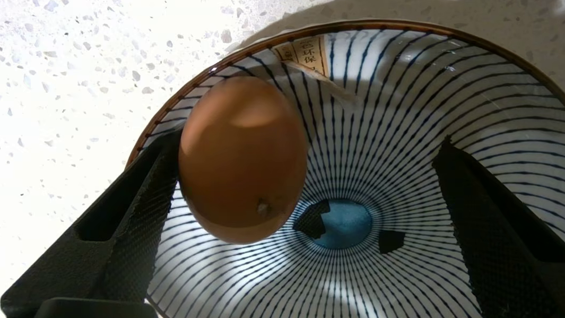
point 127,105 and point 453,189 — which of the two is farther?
point 127,105

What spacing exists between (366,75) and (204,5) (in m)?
0.06

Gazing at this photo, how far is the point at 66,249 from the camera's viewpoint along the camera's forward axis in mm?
73

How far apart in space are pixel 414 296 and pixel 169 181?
0.435ft

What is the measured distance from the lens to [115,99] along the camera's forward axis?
0.14 meters

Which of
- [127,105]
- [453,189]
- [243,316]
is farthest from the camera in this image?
[243,316]

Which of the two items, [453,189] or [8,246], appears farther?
[8,246]

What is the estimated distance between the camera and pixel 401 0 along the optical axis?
11.8 centimetres

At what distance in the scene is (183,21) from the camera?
0.408 feet

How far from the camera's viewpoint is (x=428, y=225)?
156mm

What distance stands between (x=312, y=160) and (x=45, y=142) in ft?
0.39

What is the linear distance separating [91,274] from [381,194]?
0.380ft

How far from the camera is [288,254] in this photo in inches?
6.71

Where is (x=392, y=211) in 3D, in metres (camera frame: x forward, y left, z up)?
(0.154, -0.049, -0.023)

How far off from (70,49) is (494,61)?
0.15 meters

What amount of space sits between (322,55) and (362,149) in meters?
0.04

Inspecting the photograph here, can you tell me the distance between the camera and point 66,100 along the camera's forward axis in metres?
0.14

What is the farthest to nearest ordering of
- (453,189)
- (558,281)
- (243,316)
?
(243,316)
(453,189)
(558,281)

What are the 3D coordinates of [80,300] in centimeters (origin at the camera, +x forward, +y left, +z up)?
(6.0, 3.6, -2.5)

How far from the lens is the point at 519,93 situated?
120 millimetres

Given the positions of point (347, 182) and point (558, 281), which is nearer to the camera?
point (558, 281)

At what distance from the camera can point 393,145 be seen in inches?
5.44

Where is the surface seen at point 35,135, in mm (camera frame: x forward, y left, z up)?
(149, 109, 11)
